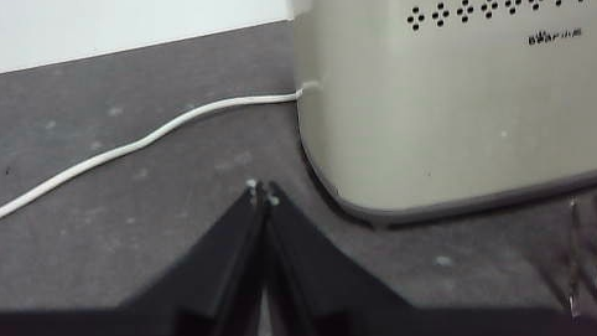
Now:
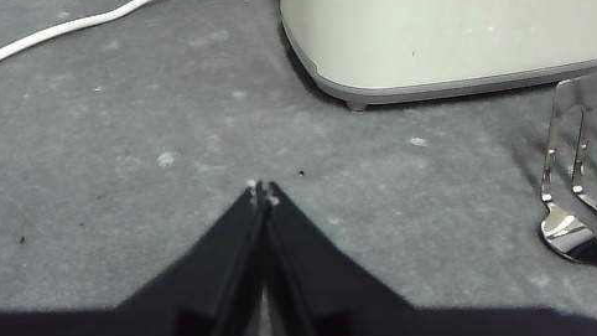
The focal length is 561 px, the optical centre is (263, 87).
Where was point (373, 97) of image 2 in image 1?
[394, 217]
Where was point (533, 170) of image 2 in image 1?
[560, 285]
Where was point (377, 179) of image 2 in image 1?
hidden
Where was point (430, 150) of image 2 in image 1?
[456, 270]
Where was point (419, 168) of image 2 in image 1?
[447, 289]
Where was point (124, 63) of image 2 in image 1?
[154, 193]
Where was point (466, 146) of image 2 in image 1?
[492, 264]
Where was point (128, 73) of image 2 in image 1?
[158, 203]
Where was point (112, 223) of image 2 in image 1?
out of view
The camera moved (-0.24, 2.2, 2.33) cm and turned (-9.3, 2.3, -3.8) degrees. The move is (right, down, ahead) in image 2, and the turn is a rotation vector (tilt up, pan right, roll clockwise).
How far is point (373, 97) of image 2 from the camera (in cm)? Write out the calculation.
Same point in image 1: (394, 217)
Lens distortion: small
With the camera's turn undone = (394, 217) rotated by (9.3, -2.3, 3.8) degrees = (362, 130)
Parallax in y = 130 - 97 = 33 px
Pixels from centre = 130 - 87 = 43 px
Depth = (focal length * move down - pixels from centre * move ahead) / parallax = (561 * 2.2 - 43 * 2.33) / 33 = (1234.2 - 100.19) / 33 = 1134.01 / 33 = 34.4 cm
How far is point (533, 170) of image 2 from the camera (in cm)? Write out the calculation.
Same point in image 1: (560, 285)
Lens distortion: small
With the camera's turn undone = (560, 285) rotated by (9.3, -2.3, 3.8) degrees = (510, 202)
Parallax in y = 202 - 170 = 32 px
Pixels from centre = 202 - 87 = 115 px
Depth = (focal length * move down - pixels from centre * move ahead) / parallax = (561 * 2.2 - 115 * 2.33) / 32 = (1234.2 - 267.95) / 32 = 966.25 / 32 = 30.2 cm
